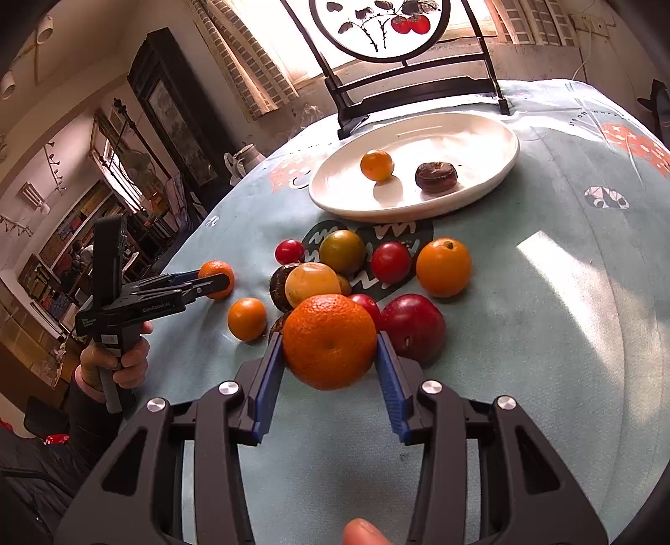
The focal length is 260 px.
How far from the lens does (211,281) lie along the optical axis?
249 millimetres

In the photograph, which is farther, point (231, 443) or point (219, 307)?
point (219, 307)

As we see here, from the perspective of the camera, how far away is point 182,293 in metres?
0.208

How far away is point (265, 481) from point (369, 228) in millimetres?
218

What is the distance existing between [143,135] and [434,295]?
243.8cm

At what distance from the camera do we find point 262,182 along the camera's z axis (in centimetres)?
47.9

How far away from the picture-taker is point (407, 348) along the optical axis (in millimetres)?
127

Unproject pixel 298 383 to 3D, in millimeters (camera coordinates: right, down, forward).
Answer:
(-23, 76, 167)

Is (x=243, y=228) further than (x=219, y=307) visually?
Yes

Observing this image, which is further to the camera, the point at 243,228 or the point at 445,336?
the point at 243,228

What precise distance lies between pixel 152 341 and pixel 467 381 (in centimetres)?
39.1

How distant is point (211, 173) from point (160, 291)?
5.417 ft

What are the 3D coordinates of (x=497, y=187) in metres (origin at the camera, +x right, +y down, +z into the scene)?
(0.154, -0.080, 0.195)

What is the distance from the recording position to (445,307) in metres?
0.156

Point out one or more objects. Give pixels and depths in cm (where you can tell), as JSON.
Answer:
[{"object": "white plate", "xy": [490, 167]}, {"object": "dark brown fruit", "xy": [436, 176], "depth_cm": 21.2}, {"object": "small orange fruit", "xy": [377, 165], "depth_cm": 26.6}]

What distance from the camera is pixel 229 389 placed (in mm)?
73

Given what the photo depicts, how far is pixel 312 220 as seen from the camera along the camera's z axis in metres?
0.297

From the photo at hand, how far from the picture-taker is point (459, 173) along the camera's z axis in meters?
0.231
